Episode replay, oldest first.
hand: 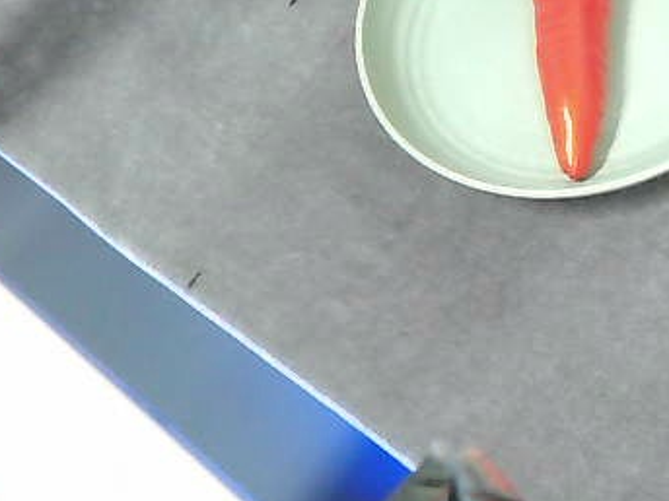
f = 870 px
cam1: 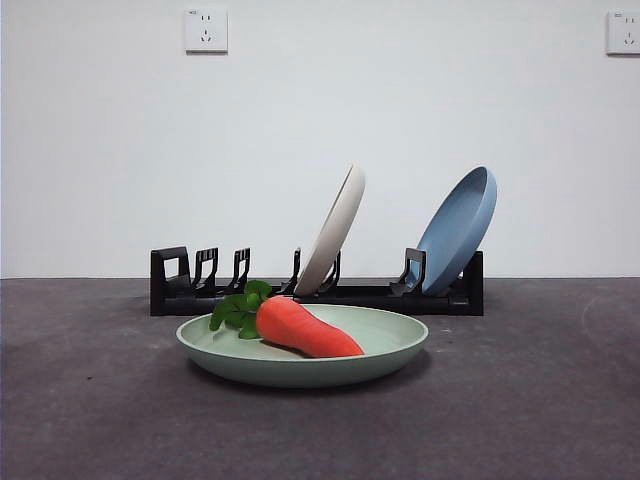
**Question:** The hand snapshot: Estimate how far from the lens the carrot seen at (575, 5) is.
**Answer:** 361 millimetres.

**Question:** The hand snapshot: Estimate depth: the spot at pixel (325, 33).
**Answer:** 456 millimetres.

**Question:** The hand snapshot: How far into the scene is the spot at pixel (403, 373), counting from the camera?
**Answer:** 360 millimetres.

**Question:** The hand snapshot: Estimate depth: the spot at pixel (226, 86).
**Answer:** 467 millimetres.

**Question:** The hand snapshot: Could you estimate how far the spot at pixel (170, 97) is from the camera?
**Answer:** 478 millimetres.

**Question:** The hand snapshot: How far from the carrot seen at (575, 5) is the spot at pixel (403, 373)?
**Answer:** 169 millimetres.

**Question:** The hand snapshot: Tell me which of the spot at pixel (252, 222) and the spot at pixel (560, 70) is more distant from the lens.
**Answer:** The spot at pixel (252, 222).

